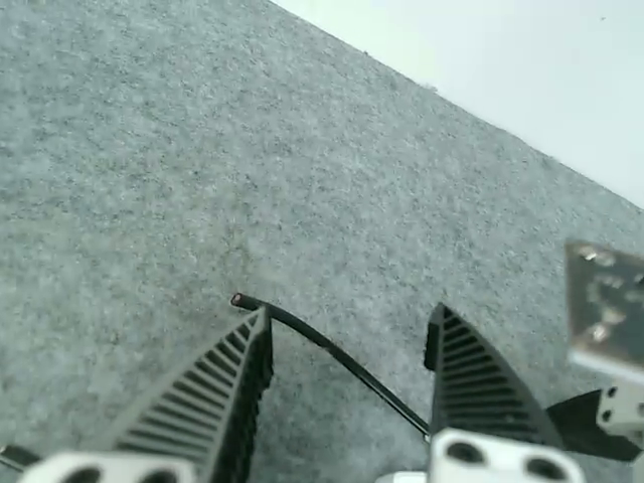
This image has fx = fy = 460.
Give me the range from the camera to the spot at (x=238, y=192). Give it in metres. approx. 0.195 m
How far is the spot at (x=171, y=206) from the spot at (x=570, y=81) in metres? approx. 0.311 m
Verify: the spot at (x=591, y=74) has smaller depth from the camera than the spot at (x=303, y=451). no
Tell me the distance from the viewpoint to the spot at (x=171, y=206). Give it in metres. approx. 0.177 m
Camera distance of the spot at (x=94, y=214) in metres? approx. 0.162 m
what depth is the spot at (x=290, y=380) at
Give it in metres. approx. 0.170 m
